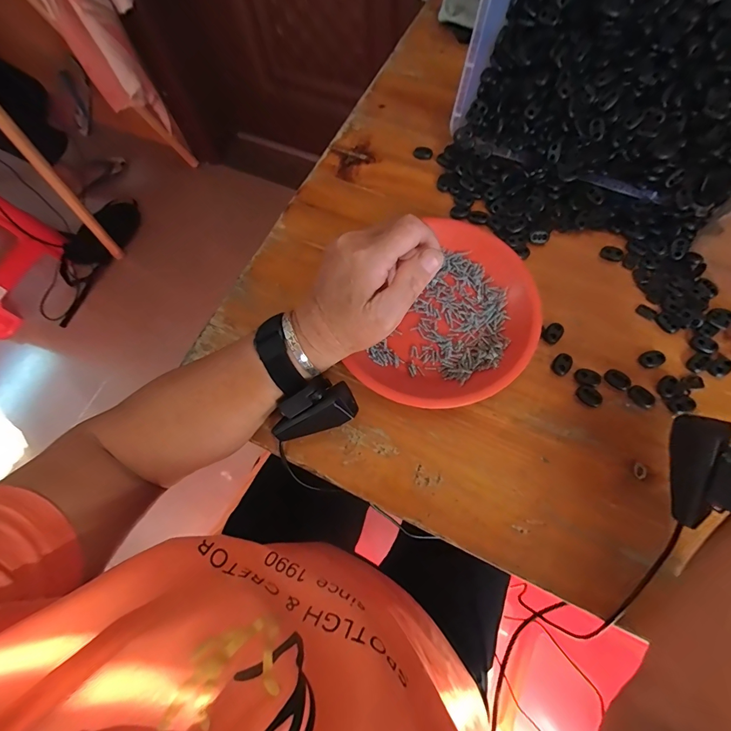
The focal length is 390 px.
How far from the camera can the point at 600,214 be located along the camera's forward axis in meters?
0.408

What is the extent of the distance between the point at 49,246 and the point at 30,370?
1.428 ft

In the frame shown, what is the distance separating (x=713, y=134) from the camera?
0.362 metres

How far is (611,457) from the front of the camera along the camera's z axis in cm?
33.5

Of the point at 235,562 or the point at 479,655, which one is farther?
the point at 479,655

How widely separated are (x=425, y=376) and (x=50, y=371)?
5.036ft

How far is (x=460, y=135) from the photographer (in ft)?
1.436

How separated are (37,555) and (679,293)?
556mm

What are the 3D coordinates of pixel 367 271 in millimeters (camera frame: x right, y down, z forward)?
(1, -63, 257)

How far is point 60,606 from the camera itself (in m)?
0.200

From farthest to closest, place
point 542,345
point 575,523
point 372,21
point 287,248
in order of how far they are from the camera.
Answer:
point 372,21, point 287,248, point 542,345, point 575,523

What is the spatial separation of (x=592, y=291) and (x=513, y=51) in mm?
261

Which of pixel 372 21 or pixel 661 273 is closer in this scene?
pixel 661 273

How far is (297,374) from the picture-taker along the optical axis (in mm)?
306

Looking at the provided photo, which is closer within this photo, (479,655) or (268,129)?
(479,655)

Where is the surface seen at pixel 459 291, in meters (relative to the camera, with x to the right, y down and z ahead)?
(0.095, -0.075, 0.391)

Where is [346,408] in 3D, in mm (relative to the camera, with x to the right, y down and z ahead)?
(-15, 34, 308)

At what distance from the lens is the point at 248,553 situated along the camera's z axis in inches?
11.42

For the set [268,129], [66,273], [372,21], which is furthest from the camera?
[268,129]

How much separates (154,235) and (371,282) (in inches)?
58.38

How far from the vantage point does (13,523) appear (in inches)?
9.30

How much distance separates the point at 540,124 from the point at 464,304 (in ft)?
0.679

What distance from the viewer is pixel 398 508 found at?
1.093 ft
